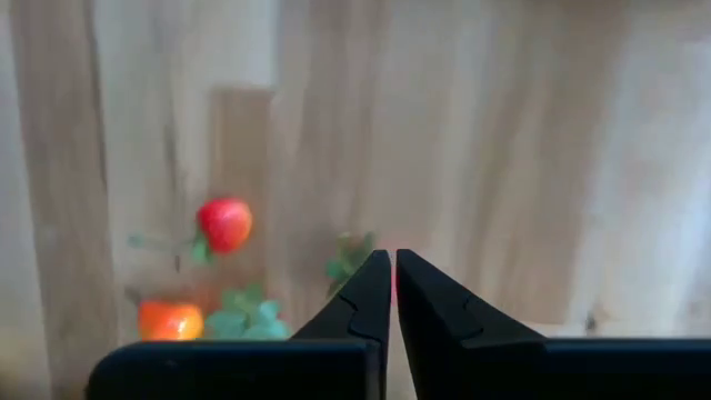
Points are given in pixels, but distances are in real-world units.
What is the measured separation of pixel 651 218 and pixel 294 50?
0.194 meters

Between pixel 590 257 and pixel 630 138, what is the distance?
0.061 m

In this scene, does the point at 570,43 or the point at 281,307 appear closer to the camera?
the point at 570,43

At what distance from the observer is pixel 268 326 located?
0.188 metres

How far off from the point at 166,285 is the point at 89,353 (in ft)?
0.217

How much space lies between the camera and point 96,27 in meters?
0.173

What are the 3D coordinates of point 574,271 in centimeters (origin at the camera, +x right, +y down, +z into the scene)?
(11.0, 3.7, 18.6)

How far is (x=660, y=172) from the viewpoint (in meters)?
0.174

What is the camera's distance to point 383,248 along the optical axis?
0.188 metres

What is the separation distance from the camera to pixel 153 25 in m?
0.172

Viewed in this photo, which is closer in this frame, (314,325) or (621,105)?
(314,325)

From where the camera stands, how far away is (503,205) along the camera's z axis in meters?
0.181

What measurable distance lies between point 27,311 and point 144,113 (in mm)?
136

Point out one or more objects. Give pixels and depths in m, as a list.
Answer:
- orange fruit (170, 320): 0.183 m
- red strawberry (224, 223): 0.176 m

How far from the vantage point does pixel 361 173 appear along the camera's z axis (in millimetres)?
181

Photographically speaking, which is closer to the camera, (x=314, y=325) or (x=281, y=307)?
(x=314, y=325)

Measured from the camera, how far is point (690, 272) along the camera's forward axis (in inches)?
7.20

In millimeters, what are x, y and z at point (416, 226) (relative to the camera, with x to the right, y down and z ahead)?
(27, 14, 185)
